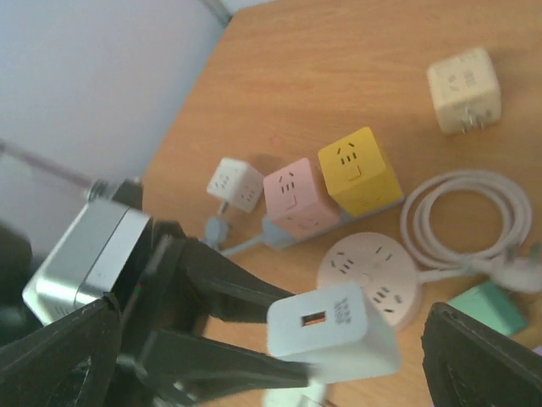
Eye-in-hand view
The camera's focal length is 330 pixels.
left or right: which way does the plug at (463, 84) go to reach the yellow cube socket at (362, 184)? left
Is the yellow cube socket at (362, 184) too wide to go between the gripper's fingers at their full opening of 3.1 cm? True or false? true
Relative to the photo, should the yellow cube socket at (362, 184) be pushed down or up so it arrives at the plug at (463, 84)? up
